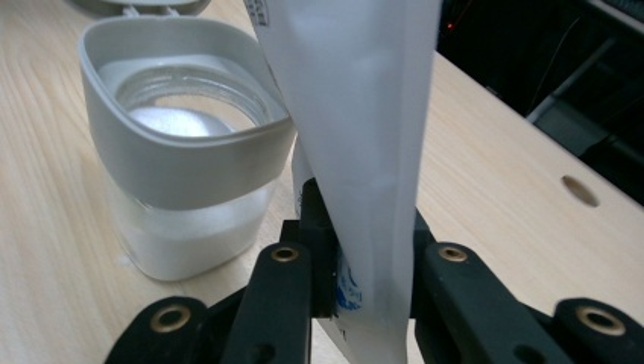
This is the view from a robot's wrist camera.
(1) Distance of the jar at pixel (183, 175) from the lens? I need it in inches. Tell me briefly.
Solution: I'd say 4.2 in.
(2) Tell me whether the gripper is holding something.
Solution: Yes, the gripper is holding a white packet.
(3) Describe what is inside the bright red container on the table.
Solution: The container on the table is not red; it is translucent with a grey upper part, and it holds a white substance.
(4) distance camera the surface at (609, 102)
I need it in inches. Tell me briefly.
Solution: Roughly 49.1 in.
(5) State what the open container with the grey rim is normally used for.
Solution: Storing dry goods or powder
